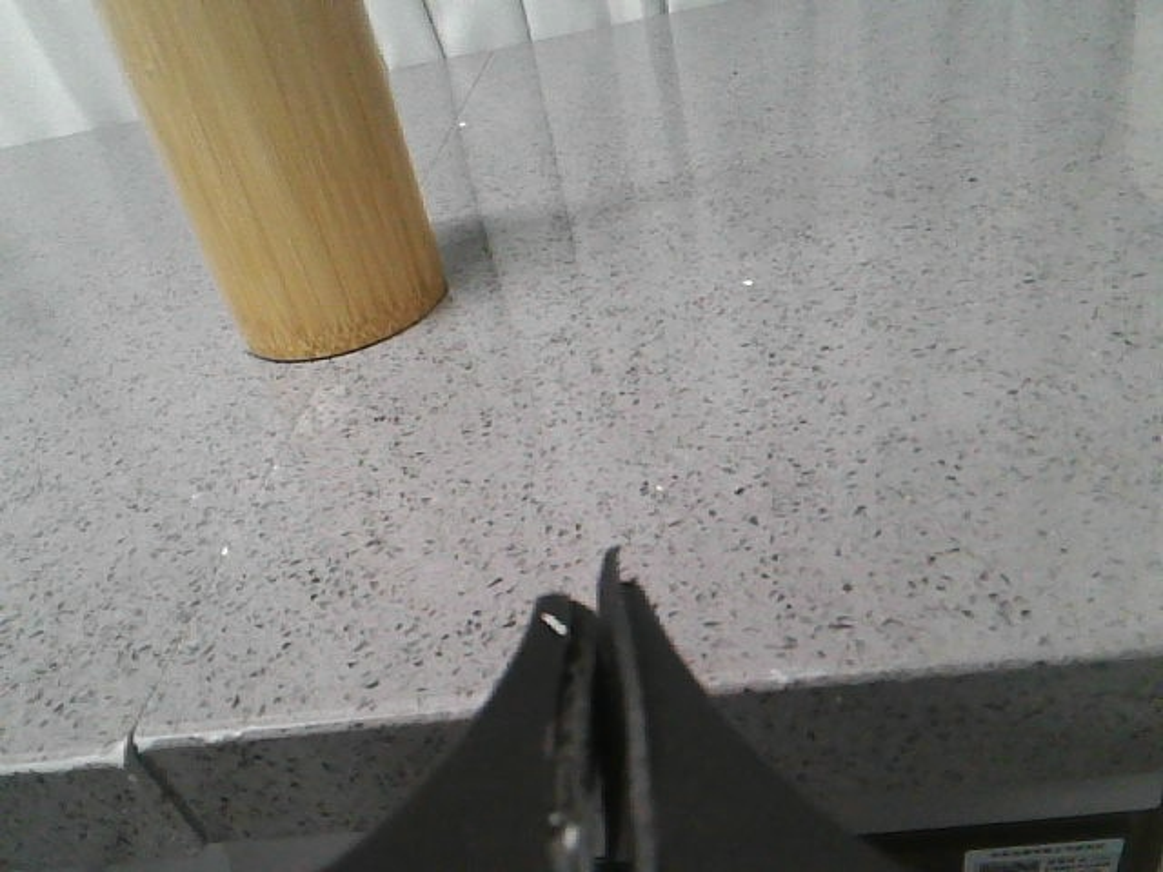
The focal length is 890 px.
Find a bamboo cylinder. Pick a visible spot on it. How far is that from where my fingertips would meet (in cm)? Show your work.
Where the fingertips would meet: at (598, 660), depth: about 11.7 cm
Bamboo cylinder: at (264, 99), depth: about 27.2 cm
Forward = object depth - fingertip depth = 27.2 - 11.7 = 15.5 cm
Right of the fingertips: about -9.7 cm
Down from the fingertips: about -12.7 cm
Straight-line distance = sqrt(forward^2 + right^2 + down^2) = sqrt(15.5^2 + (-9.7)^2 + (-12.7)^2) = 22.3 cm
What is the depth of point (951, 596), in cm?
17.8
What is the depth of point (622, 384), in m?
0.266
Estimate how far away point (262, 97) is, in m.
0.272
